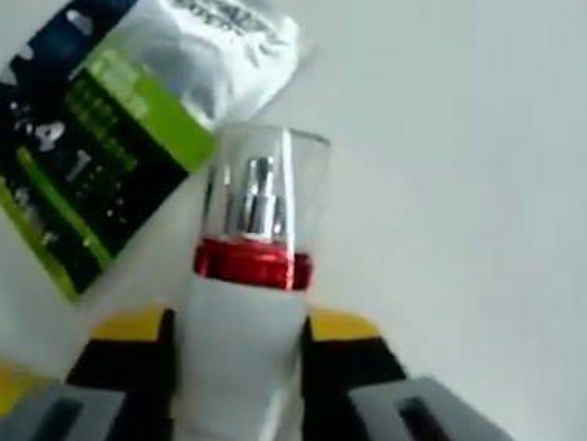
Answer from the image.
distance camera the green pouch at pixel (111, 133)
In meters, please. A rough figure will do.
0.12 m
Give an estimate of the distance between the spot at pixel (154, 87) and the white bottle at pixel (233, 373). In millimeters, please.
116 mm
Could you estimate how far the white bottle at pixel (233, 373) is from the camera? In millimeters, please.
91 mm
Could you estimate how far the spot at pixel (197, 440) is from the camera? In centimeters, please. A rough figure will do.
9 cm
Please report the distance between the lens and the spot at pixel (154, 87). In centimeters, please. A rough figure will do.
12 cm
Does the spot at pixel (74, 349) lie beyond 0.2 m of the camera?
no
